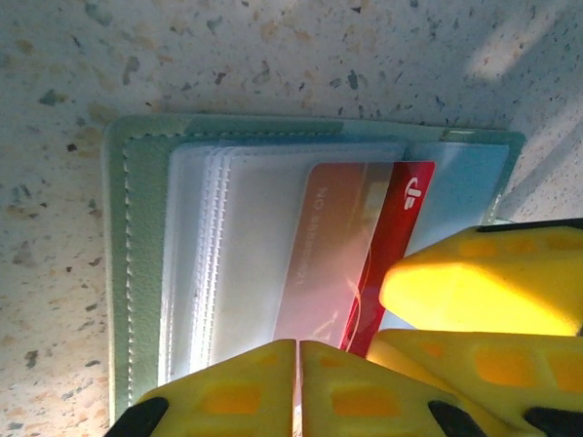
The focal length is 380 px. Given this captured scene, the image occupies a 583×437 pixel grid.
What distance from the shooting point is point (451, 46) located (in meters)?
0.114

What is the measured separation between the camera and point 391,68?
10.3 cm

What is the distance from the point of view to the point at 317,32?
0.085m

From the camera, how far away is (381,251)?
118mm

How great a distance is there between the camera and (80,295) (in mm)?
79

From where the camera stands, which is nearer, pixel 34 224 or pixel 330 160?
pixel 34 224

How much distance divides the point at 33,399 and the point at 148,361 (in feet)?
0.081

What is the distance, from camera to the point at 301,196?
0.303 feet

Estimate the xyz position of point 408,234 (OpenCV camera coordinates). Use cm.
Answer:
(3.9, 0.5, 12.5)

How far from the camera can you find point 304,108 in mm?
92

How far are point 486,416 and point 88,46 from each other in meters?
0.093

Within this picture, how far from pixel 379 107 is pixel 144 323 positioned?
0.276ft

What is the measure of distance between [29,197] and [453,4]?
116mm

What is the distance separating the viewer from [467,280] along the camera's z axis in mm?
112

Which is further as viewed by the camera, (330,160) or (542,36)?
(542,36)

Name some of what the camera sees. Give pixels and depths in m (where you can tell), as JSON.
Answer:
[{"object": "card holder", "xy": [136, 270], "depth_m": 0.083}, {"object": "fanned clear sleeves", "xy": [234, 260]}]

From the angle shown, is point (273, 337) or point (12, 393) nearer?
point (12, 393)

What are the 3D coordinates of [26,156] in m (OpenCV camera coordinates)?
(-0.044, -0.010, 0.063)
